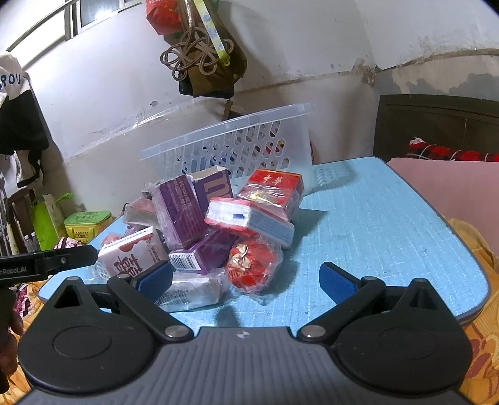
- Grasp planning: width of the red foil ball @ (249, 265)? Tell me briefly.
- I'd estimate 4.1cm.
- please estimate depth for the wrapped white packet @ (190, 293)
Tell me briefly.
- It's roughly 18.1cm from the lens.
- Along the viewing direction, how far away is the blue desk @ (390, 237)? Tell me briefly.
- Around 19.5cm.
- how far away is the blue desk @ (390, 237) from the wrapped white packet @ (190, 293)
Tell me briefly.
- About 19.2cm, straight-line.
